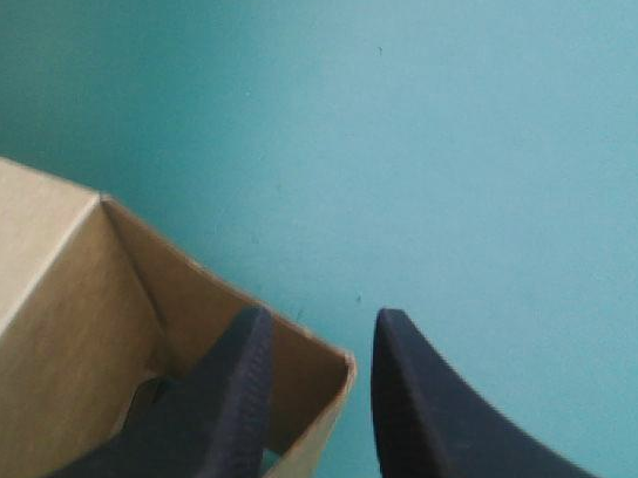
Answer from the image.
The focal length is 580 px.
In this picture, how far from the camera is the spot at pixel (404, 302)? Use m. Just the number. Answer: 0.366
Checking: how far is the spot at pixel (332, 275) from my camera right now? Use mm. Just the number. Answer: 370
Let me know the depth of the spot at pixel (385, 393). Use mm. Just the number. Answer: 107
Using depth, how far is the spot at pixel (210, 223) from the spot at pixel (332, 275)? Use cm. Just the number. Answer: 8.6
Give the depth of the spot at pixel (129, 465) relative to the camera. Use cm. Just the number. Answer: 6.8
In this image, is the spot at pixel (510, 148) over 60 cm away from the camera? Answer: No
